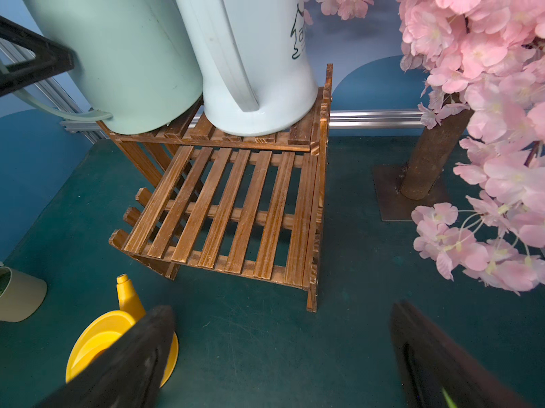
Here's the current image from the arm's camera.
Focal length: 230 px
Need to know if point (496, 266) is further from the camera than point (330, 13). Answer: no
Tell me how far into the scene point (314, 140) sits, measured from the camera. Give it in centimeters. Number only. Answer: 24.8
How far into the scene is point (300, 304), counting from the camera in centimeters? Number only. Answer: 42.1
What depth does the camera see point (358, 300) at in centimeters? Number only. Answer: 41.0
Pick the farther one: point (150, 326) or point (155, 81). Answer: point (155, 81)
